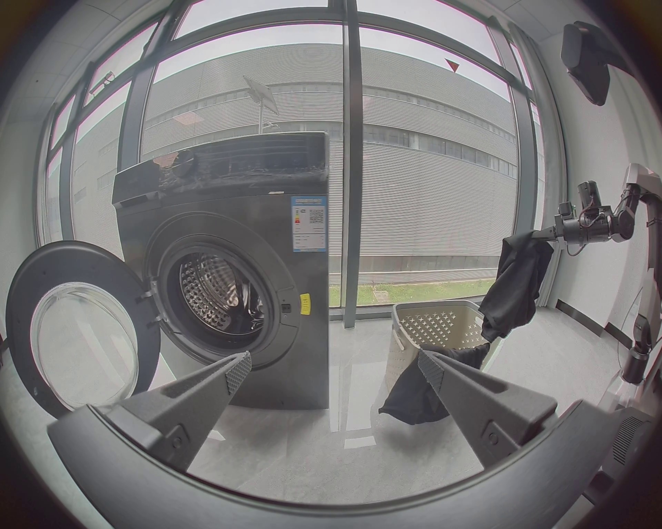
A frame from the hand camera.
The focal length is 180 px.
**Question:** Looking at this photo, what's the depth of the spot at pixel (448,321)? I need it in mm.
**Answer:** about 666 millimetres

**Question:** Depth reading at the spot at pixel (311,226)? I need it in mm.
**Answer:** about 346 millimetres

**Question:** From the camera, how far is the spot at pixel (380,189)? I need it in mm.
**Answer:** about 925 millimetres

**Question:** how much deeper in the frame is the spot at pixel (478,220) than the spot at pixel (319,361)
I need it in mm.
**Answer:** about 578 millimetres

